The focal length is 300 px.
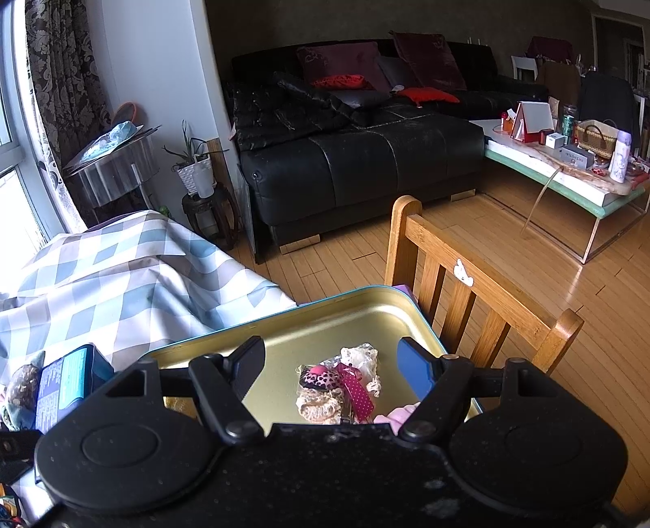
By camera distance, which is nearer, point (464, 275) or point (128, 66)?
point (464, 275)

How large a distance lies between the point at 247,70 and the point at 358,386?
85.35 inches

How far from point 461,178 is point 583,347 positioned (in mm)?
862

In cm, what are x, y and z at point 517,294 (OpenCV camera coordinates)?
(14.4, 2.0, 20.6)

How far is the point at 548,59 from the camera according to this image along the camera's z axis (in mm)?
2044

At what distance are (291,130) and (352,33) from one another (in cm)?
163.4

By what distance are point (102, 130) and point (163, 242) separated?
2.739 feet

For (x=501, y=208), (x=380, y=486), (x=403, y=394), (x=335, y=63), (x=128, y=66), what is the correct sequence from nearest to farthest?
(x=380, y=486) → (x=403, y=394) → (x=128, y=66) → (x=501, y=208) → (x=335, y=63)

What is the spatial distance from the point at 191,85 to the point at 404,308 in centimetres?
115.2

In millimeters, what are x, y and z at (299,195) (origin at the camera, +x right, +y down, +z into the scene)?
(-110, -235, 967)

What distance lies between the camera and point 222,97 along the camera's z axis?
98.7 cm

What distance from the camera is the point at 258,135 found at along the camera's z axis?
100.7 centimetres

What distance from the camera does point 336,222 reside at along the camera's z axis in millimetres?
1104

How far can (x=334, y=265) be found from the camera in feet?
3.388

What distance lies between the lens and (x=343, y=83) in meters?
1.354

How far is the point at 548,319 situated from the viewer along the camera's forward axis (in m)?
0.181

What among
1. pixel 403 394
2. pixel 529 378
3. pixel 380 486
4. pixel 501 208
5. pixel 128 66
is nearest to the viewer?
pixel 380 486

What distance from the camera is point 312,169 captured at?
3.079 feet

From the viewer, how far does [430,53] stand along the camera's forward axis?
6.323 ft

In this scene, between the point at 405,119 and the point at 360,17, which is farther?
the point at 360,17

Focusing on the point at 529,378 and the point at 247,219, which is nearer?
the point at 529,378

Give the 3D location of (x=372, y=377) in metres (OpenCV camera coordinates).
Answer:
(0.030, 0.084, 0.220)

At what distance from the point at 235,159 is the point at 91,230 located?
64.7 centimetres
